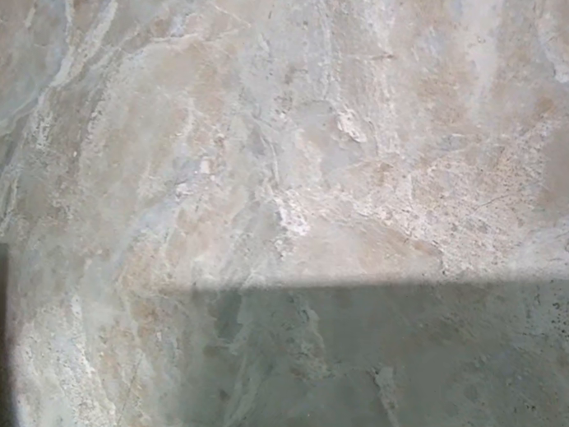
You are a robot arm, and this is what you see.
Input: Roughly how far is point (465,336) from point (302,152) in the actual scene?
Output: Straight line: 8.9 cm.
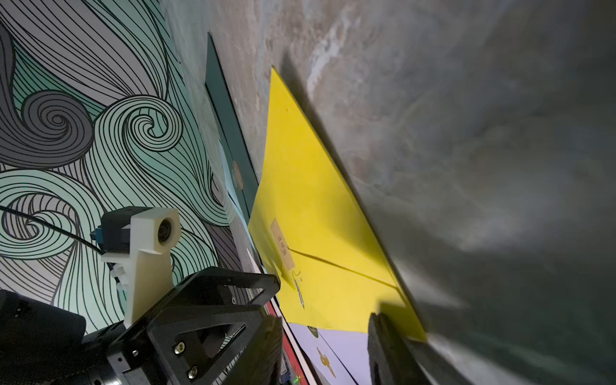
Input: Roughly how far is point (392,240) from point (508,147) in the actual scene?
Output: Straight line: 3.9 cm.
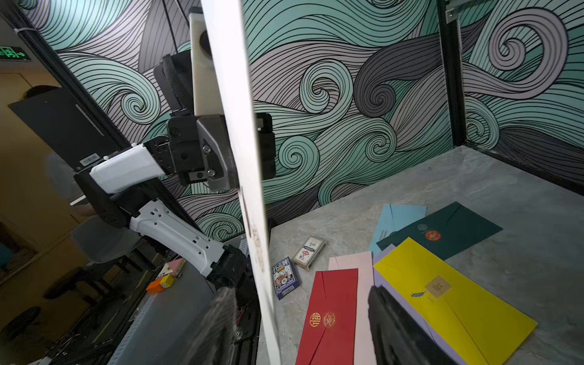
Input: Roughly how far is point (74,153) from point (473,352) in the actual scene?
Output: Straight line: 108.5 cm.
